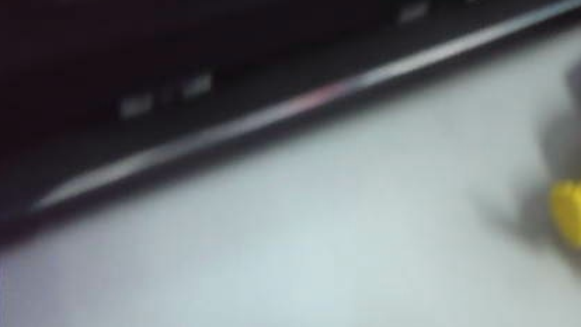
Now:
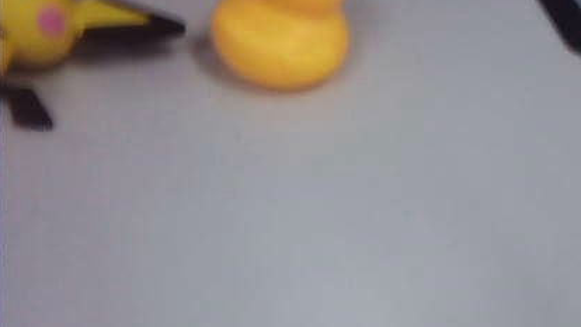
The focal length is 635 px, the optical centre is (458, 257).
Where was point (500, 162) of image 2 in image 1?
out of view
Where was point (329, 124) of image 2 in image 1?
out of view
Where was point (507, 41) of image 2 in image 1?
out of view
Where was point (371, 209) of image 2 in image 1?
out of view
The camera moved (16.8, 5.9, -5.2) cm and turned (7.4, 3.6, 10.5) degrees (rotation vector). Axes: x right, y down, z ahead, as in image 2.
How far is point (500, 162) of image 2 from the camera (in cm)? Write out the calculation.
Match in image 1: out of view, so can't triangulate
Depth ≈ 23.4 cm
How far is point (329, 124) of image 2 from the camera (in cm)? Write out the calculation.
Match in image 1: out of view, so can't triangulate
Depth ≈ 22.2 cm
